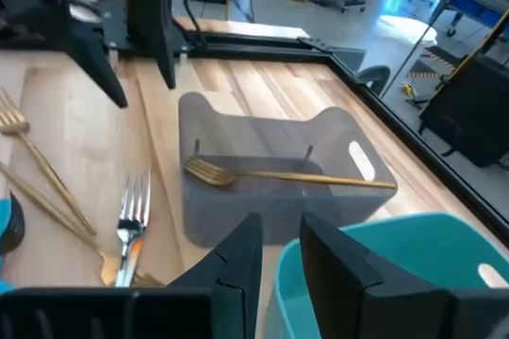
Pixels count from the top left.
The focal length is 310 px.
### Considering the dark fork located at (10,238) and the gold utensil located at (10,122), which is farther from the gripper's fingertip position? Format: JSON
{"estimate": "gold utensil"}

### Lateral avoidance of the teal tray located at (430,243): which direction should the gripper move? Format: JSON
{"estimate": "left"}

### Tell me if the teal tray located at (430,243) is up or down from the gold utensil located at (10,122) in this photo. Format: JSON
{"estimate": "down"}

